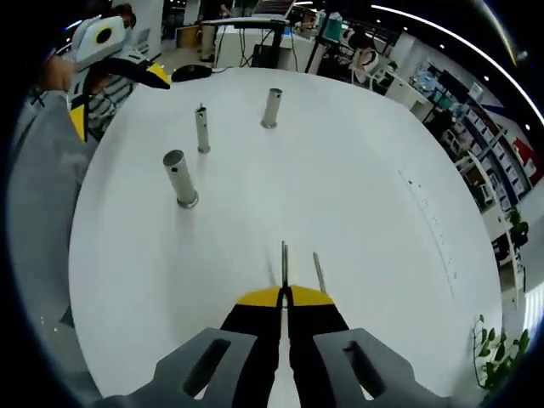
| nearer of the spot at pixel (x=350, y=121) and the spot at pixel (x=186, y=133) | the spot at pixel (x=186, y=133) |
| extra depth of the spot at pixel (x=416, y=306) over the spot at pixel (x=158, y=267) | 0.032 meters |
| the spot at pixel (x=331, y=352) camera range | 0.044 meters |
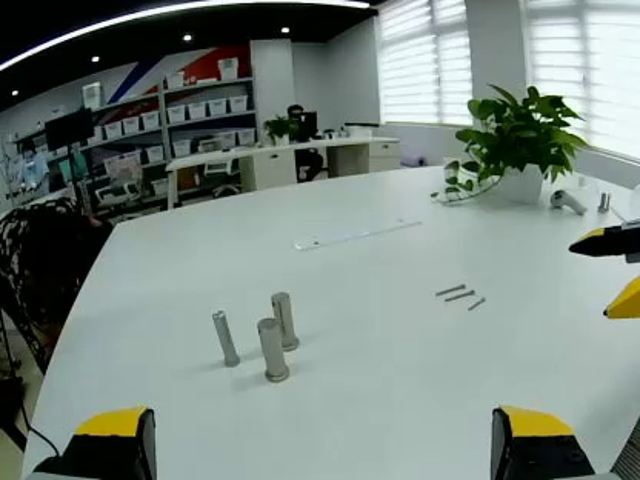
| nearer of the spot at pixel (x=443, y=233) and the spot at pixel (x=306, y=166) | the spot at pixel (x=443, y=233) |
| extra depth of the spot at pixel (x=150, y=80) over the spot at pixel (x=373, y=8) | 0.774 meters |
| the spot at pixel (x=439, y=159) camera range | 3.429 meters |
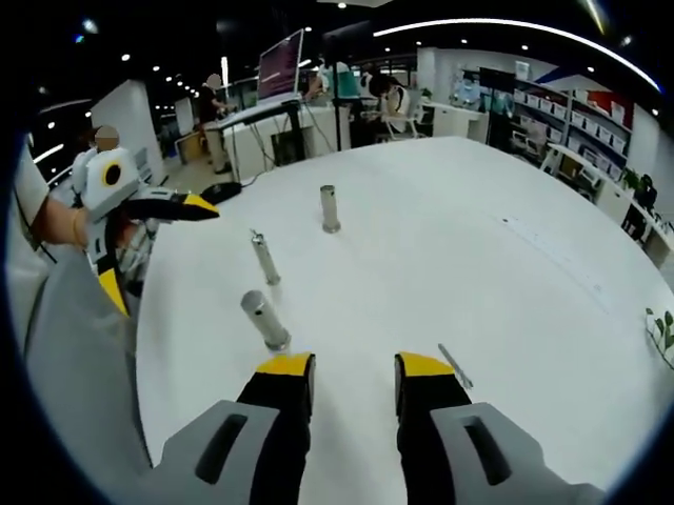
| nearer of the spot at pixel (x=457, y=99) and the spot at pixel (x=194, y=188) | the spot at pixel (x=194, y=188) |
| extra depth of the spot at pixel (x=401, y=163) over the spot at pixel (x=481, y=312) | 0.320 meters |
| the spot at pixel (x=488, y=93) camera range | 2.783 meters |
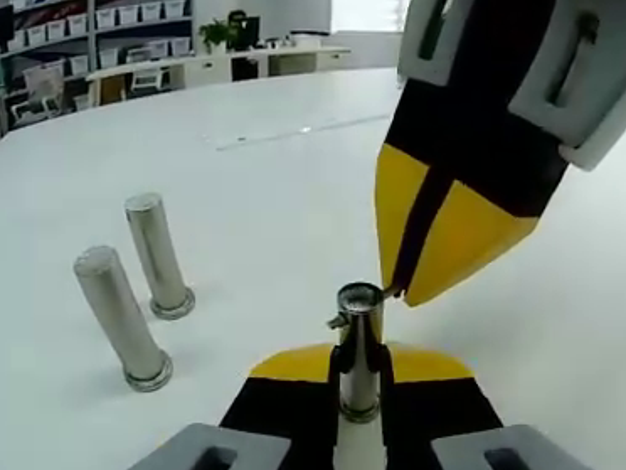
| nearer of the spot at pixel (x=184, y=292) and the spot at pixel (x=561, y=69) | the spot at pixel (x=561, y=69) |
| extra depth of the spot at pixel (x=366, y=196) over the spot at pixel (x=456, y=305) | 0.120 meters |
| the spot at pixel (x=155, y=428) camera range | 0.124 meters |
